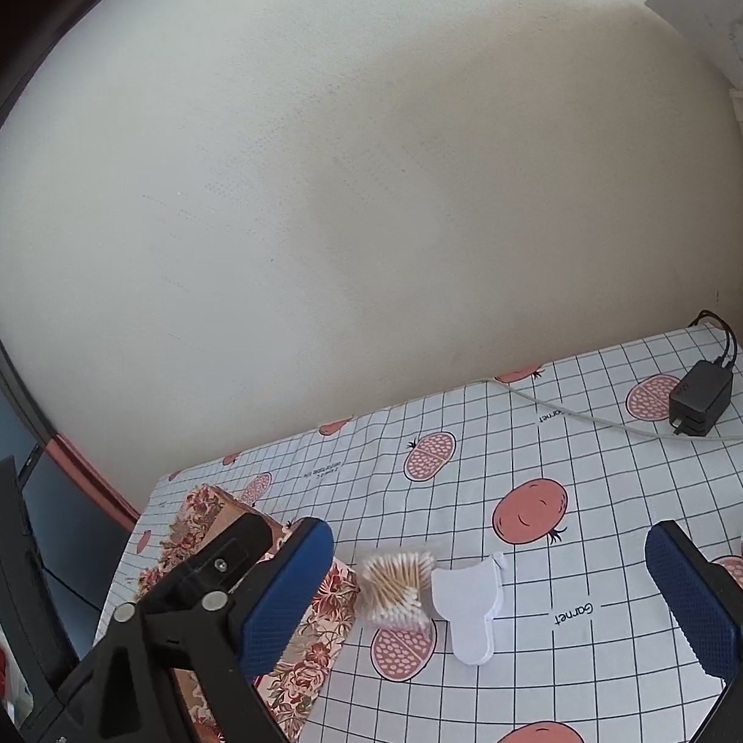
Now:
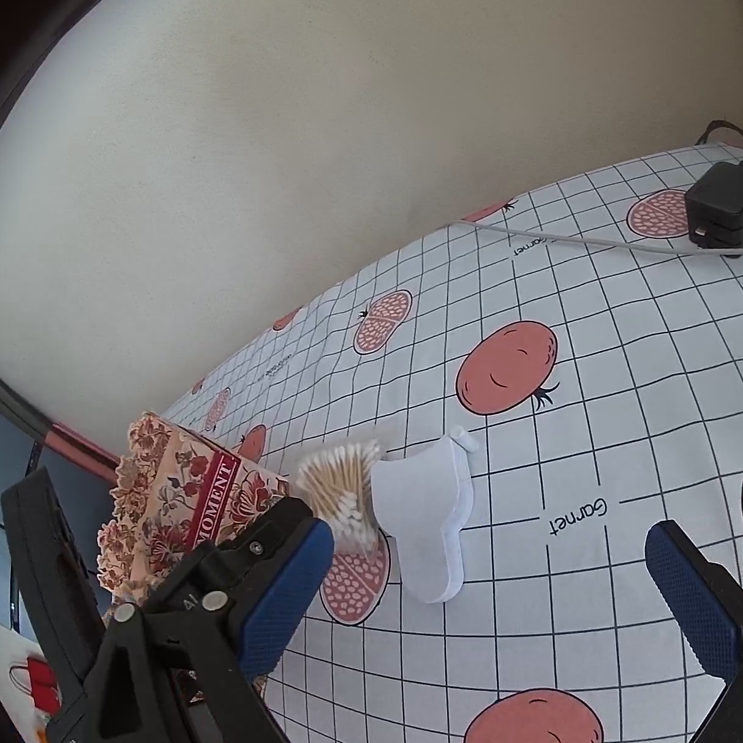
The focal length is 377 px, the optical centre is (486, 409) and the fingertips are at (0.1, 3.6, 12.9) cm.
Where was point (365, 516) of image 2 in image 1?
[423, 605]
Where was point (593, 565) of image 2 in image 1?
[582, 643]
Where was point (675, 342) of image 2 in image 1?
[647, 504]
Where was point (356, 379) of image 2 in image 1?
[408, 500]
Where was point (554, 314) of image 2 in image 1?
[566, 476]
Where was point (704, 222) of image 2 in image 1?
[680, 415]
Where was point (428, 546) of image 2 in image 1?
[473, 628]
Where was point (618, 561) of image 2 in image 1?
[599, 641]
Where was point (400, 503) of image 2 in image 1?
[455, 599]
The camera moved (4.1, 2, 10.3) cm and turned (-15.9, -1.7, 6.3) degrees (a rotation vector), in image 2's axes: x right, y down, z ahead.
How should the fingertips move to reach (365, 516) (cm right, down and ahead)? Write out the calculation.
Match in image 1: (423, 605)
Lens distortion: noticeable, but triangulation still works here
With the camera's turn undone = (423, 605) rotated by (15.9, 1.7, -6.3) degrees = (454, 490)
Shift in x = 454 − 365 = 89 px
Pixels from centre = 454 − 486 = -32 px
Depth = (focal length × move right − pixels from centre × move ahead) / shift = (377 × 4.1 − (-32) × 10.3) / 89 = (1545.7 − (-329.6)) / 89 = 1875.3 / 89 = 21.1 cm
Right of the camera ≈ -7.2 cm
Down from the camera ≈ 6.4 cm
From the fingertips = (right, down, depth) − fingertips = (-7.2, 6.4, 21.1) − (0.1, 3.6, 12.9) = (-7.3, 2.8, 8.2) cm
Between the fingers? no
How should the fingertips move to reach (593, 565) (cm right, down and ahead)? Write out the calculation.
Match in image 1: (582, 643)
Lens distortion: too large to triangulate
Depth ≈ 15.7 cm
Right of the camera ≈ 4.9 cm
Down from the camera ≈ 7.1 cm
From the fingertips = (right, down, depth) − fingertips = (4.9, 7.1, 15.7) − (0.1, 3.6, 12.9) = (4.8, 3.5, 2.8) cm
Between the fingers? no
